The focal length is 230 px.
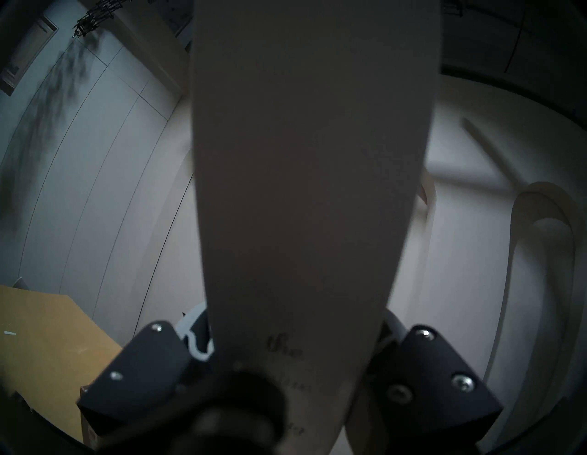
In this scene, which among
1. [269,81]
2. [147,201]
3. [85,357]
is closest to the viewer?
[269,81]

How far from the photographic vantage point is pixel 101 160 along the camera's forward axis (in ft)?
5.335

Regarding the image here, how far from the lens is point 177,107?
2173mm

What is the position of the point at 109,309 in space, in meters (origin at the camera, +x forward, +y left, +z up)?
(1.766, 1.622, -0.728)

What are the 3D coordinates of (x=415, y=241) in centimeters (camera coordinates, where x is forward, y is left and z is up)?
(145.1, -84.3, -9.0)

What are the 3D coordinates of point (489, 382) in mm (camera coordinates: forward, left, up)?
(1073, -1269, -983)

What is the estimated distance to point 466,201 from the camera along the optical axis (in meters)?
1.259

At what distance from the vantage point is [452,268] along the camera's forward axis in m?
1.186

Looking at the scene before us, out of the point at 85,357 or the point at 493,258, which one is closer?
the point at 85,357

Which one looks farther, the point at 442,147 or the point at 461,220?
the point at 442,147

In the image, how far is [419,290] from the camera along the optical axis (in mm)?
1221

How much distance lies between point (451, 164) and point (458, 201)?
10.46 inches

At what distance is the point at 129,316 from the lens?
178.5 cm

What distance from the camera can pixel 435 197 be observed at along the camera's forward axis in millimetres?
1330

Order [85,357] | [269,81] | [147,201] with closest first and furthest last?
[269,81] → [85,357] → [147,201]

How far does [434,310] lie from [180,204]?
2179mm

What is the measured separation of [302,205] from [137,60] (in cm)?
254.7

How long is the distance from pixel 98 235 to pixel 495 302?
9.718 feet

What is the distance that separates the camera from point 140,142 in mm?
1926

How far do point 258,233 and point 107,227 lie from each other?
2.420 meters

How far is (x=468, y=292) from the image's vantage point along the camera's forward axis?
3.693ft

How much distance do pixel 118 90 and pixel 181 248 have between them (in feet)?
4.829

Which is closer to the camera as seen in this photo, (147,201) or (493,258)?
(493,258)
